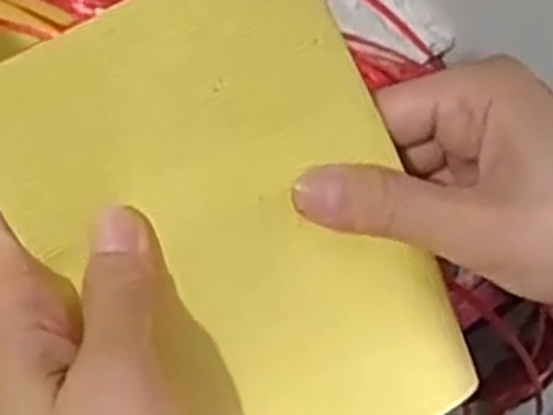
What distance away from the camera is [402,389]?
29.6cm

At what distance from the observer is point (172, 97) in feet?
0.948

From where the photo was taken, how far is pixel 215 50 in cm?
28.7

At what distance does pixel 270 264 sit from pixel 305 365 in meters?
0.034

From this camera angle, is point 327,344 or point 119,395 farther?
point 327,344

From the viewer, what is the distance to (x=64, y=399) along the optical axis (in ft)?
0.813

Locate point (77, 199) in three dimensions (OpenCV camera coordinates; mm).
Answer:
(-62, -2, 287)

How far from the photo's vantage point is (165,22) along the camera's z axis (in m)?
0.284

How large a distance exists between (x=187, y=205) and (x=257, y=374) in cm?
5.8

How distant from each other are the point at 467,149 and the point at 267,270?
7.4 centimetres

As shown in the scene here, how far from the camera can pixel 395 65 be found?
1.750 ft

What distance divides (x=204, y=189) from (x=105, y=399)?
77mm

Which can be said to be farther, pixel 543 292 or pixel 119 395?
pixel 543 292

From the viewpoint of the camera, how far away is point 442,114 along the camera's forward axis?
0.977 ft

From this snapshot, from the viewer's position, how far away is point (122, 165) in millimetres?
289

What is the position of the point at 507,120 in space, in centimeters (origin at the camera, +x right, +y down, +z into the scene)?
(6.9, -2.6, 28.8)

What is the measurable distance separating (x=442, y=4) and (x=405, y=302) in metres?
0.281

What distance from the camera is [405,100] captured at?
0.302m

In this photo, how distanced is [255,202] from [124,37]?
0.213 ft

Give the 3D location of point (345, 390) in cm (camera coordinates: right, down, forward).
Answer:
(2.1, 5.8, 29.7)

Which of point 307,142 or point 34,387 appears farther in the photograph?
point 307,142
